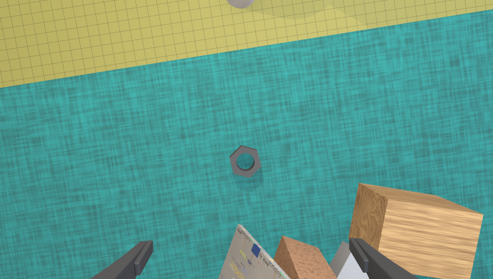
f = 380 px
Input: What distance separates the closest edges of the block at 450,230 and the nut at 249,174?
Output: about 12 cm
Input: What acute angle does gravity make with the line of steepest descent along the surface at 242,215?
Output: about 90 deg
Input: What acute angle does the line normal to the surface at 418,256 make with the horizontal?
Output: about 90 deg
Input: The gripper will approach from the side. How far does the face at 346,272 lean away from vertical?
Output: about 90 deg
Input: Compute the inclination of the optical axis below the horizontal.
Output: about 86 deg
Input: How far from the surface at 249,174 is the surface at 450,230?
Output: about 21 cm
